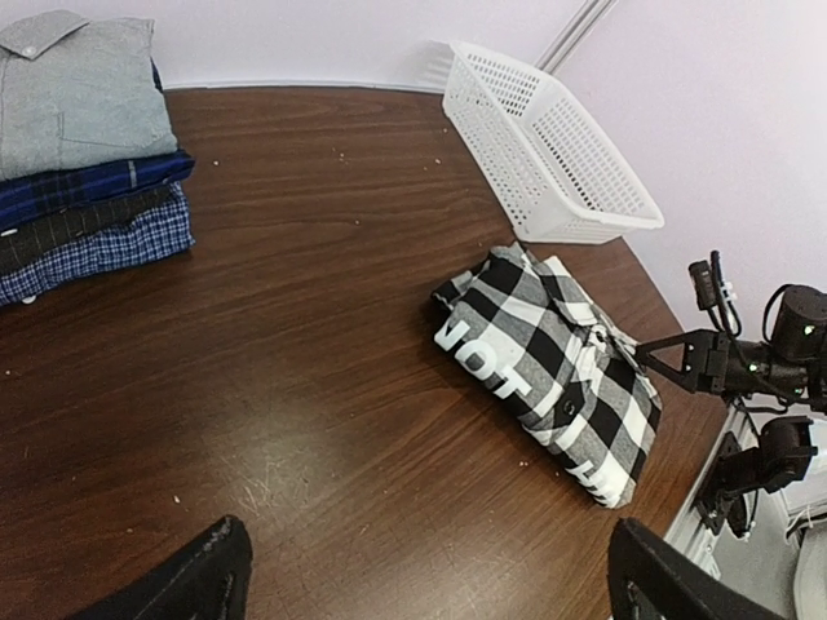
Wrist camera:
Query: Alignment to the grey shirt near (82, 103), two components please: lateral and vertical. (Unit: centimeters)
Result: Left: 22.9 centimetres and up: 13.6 centimetres.
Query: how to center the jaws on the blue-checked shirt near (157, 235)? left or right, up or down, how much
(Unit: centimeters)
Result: Left: 20.8 centimetres and up: 3.0 centimetres.
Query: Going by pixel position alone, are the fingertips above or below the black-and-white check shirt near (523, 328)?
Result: Below.
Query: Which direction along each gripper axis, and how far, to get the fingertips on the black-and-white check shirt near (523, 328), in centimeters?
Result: Right: 8.4 centimetres, down: 7.3 centimetres and forward: 27.9 centimetres.
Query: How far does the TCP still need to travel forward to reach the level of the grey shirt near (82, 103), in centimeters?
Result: Roughly 17.6 centimetres.
